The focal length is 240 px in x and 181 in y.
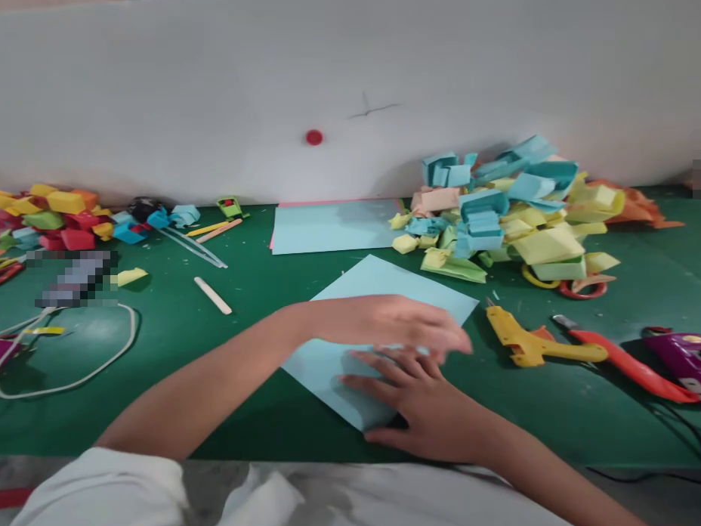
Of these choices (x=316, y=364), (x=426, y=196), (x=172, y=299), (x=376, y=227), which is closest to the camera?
(x=316, y=364)

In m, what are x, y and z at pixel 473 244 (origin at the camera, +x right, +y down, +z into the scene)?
(0.196, -0.039, 0.425)

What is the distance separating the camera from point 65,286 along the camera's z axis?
41.7 cm

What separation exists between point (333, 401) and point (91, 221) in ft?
2.242

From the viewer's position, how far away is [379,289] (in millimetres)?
425

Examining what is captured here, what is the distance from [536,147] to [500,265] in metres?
0.276

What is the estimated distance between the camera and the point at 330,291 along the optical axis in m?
0.414

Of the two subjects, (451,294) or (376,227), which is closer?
(451,294)

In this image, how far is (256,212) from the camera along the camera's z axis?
0.577m

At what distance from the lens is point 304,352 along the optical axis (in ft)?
1.091

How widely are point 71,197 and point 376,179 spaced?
0.673 m

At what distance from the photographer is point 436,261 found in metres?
0.452

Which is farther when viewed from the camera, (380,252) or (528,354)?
(380,252)

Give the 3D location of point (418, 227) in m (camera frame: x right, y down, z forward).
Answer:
(0.131, -0.093, 0.505)

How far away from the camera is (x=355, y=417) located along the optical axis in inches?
10.92

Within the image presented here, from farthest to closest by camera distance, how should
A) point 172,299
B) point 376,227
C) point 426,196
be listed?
1. point 376,227
2. point 426,196
3. point 172,299

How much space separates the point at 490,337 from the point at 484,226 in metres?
0.220

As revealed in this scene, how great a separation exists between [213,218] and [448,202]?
21.42 inches

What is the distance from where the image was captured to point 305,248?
1.598 ft

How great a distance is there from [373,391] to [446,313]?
16.1cm

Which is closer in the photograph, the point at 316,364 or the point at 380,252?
the point at 316,364

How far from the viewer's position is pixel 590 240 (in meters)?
0.544

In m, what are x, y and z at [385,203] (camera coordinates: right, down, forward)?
(0.082, -0.197, 0.624)
